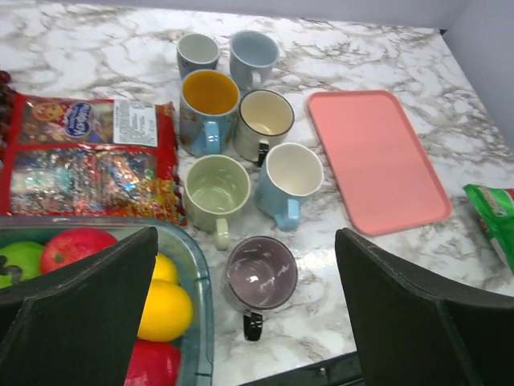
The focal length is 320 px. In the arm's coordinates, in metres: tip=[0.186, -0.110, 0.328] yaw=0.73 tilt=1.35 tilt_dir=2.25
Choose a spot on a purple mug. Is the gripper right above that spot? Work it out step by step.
Purple mug: at (261, 273)
Where the gripper would land: (206, 304)
Offset right in the picture ≈ 0.083 m
Offset up in the picture ≈ 0.056 m
Picture right, in the arm's axes = (cos(yaw), sin(yaw)) = (cos(0.73), sin(0.73)) = (0.745, 0.667)
Picture up, in the arm's axes = (-sin(yaw), cos(yaw)) = (-0.667, 0.745)
Move = offset right * picture right + offset up * picture up = 0.083 * (0.745, 0.667) + 0.056 * (-0.667, 0.745) = (0.024, 0.097) m
New position = tip + move = (0.186, -0.110) + (0.024, 0.097) = (0.210, -0.013) m
Length of the move = sqrt(0.024^2 + 0.097^2) = 0.100 m
Lined up (within 0.02 m)? 0.100 >= 0.02, so no
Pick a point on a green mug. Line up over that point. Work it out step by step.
Green mug: at (215, 189)
Where the gripper would land: (206, 304)
Offset right in the picture ≈ 0.007 m
Offset up in the picture ≈ 0.185 m
Picture right, in the arm's axes = (cos(yaw), sin(yaw)) = (cos(0.73), sin(0.73)) = (0.745, 0.667)
Picture up, in the arm's axes = (-sin(yaw), cos(yaw)) = (-0.667, 0.745)
Move = offset right * picture right + offset up * picture up = 0.007 * (0.745, 0.667) + 0.185 * (-0.667, 0.745) = (-0.118, 0.142) m
New position = tip + move = (0.186, -0.110) + (-0.118, 0.142) = (0.068, 0.032) m
Length of the move = sqrt((-0.118)^2 + 0.142^2) = 0.185 m
Lined up before moving (within 0.02 m)? 0.185 >= 0.02, so no
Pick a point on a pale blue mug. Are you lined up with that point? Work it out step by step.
Pale blue mug: at (289, 177)
Where the gripper would land: (206, 304)
Offset right in the picture ≈ 0.106 m
Offset up in the picture ≈ 0.177 m
Picture right, in the arm's axes = (cos(yaw), sin(yaw)) = (cos(0.73), sin(0.73)) = (0.745, 0.667)
Picture up, in the arm's axes = (-sin(yaw), cos(yaw)) = (-0.667, 0.745)
Move = offset right * picture right + offset up * picture up = 0.106 * (0.745, 0.667) + 0.177 * (-0.667, 0.745) = (-0.039, 0.203) m
New position = tip + move = (0.186, -0.110) + (-0.039, 0.203) = (0.147, 0.093) m
Length of the move = sqrt((-0.039)^2 + 0.203^2) = 0.207 m
Lined up (within 0.02 m)? 0.207 >= 0.02, so no
